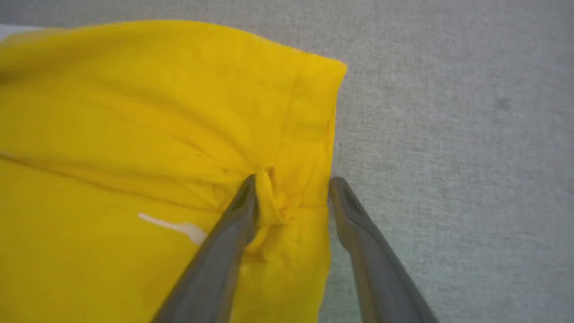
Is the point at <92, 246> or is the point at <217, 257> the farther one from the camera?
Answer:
the point at <92, 246>
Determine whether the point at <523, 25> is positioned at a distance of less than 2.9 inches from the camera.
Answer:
nope
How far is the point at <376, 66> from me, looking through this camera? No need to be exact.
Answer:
4 inches
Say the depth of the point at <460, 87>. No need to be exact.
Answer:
4 inches
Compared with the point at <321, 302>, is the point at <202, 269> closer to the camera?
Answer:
yep
